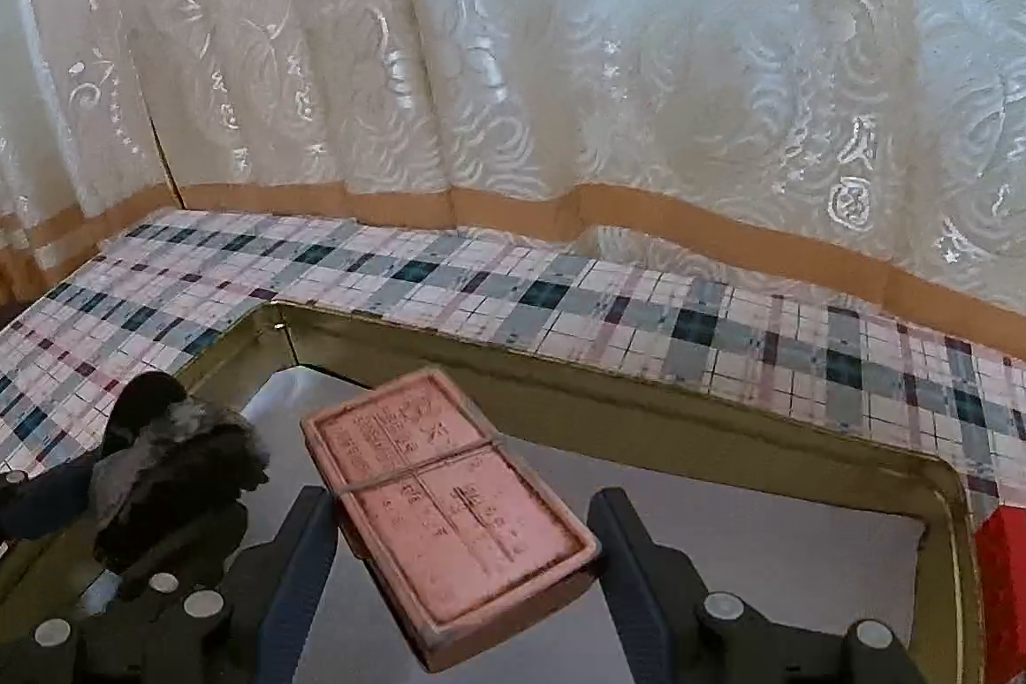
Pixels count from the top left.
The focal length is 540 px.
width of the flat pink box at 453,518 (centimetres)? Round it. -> ~4 centimetres
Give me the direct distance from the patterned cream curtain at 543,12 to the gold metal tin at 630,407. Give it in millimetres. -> ~216 millimetres
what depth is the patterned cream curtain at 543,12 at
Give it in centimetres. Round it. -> ~25 centimetres
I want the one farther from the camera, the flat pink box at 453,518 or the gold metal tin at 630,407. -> the gold metal tin
